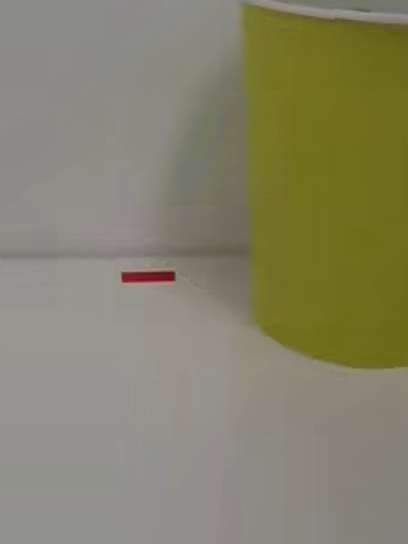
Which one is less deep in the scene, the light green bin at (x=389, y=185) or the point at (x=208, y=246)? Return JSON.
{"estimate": "light green bin at (x=389, y=185)"}
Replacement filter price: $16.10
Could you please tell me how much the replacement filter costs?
The replacement filter costs $16.10.
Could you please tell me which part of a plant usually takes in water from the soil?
The roots usually take in water from the soil.
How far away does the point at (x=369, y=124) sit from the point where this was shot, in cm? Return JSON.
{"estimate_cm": 40.1}
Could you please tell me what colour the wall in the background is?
The wall is a pale grey or off-white.
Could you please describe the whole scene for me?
A yellow-green container with a pale rim stands on the right side of a plain, light-coloured surface. A small, thin red piece lies to its left, near where the surface meets a pale wall. The rest of the scene is bare.
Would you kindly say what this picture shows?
The picture shows a yellow-green container and a small red bar-shaped object on a plain, pale surface against a light wall.
